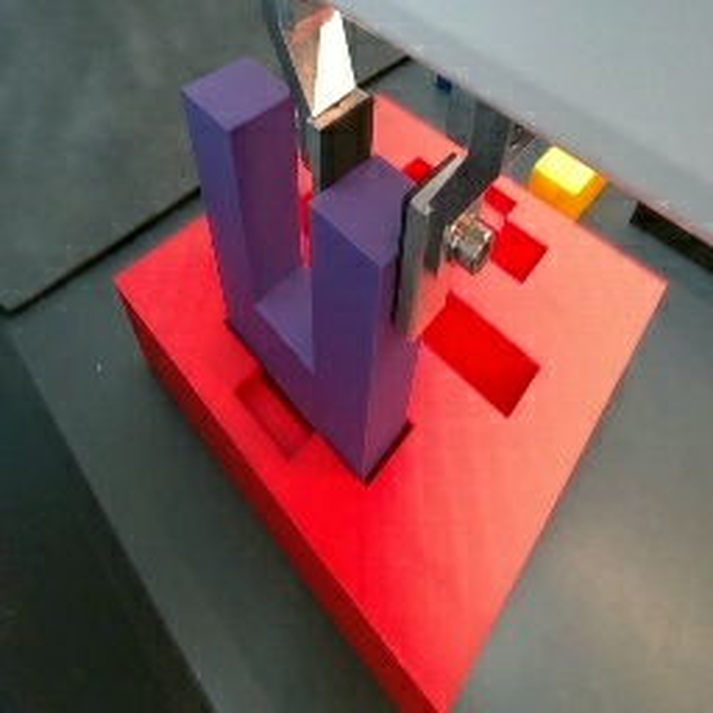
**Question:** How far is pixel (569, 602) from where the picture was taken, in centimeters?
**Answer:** 22.1 cm

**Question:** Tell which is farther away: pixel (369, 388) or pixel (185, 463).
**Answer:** pixel (185, 463)

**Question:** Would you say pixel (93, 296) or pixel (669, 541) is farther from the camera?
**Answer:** pixel (93, 296)

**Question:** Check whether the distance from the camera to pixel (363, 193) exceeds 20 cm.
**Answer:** no

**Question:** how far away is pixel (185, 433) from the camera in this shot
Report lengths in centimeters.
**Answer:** 26.0 cm

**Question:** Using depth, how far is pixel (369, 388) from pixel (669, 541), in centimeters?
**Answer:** 20.1 cm

